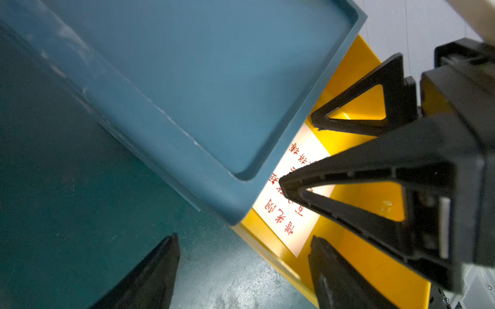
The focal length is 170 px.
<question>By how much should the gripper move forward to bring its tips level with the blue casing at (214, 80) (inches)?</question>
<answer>approximately 1.0 inches</answer>
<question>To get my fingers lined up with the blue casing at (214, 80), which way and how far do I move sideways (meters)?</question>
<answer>0.015 meters to the left</answer>
